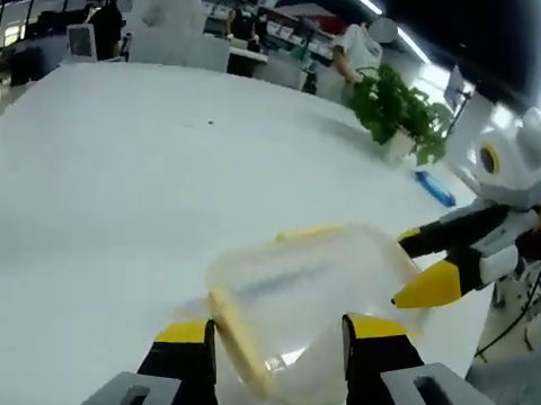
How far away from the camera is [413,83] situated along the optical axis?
4.179 meters

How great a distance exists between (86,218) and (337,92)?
158.5 centimetres

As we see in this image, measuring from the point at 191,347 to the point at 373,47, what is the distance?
6.045ft

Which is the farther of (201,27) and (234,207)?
(201,27)

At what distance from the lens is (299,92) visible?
1150 mm

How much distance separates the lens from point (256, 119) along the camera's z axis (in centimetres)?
54.3

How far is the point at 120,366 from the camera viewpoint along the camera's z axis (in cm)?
10.8

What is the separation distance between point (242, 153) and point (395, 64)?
5.854 metres

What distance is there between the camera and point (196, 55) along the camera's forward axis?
0.870m

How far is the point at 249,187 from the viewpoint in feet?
1.046

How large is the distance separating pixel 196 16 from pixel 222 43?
128.2cm

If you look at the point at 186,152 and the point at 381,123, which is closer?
the point at 186,152

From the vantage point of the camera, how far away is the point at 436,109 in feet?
1.955

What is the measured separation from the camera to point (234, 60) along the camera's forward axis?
107.43 inches

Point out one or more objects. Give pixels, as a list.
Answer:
- clear container (304,299)
- white table (68,209)

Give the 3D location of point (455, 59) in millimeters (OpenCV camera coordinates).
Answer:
(3509, -2808, 2890)

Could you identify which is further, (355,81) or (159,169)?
(355,81)

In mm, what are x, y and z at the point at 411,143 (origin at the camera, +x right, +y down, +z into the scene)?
(436, -187, 632)
